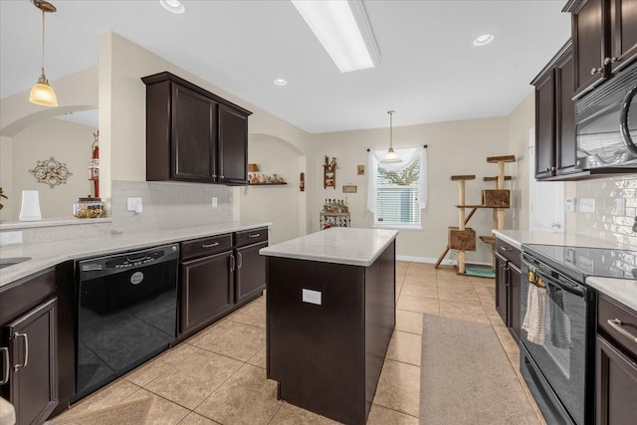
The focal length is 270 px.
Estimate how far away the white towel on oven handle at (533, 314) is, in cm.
153.7
